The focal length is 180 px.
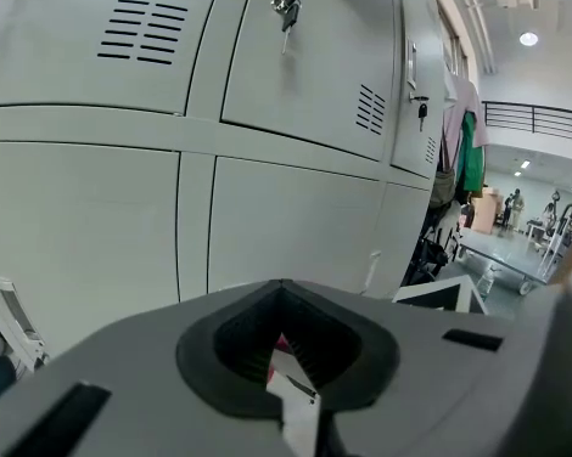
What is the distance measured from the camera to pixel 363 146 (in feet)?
0.783

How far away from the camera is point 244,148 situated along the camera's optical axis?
15.7 cm

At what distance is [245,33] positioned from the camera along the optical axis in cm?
10.8

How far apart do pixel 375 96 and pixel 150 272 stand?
36.7cm

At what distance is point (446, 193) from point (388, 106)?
804 mm

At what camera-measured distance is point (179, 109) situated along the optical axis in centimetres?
11.5

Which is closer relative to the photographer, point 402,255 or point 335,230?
point 335,230

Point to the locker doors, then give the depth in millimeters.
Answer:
[298,67], 147 millimeters

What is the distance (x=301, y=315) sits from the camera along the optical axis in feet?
0.309

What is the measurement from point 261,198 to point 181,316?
136 mm

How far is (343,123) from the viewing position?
205 mm

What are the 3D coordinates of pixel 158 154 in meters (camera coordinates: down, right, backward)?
(-0.057, -0.104, -0.122)

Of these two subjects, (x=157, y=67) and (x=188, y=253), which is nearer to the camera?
(x=157, y=67)

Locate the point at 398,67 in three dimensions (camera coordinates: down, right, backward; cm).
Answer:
(-27.7, 21.0, -22.2)

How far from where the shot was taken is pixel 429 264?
1.148m

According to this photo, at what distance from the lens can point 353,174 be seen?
24.8 centimetres

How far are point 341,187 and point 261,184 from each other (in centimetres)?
12.0

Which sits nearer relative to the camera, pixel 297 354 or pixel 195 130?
pixel 297 354
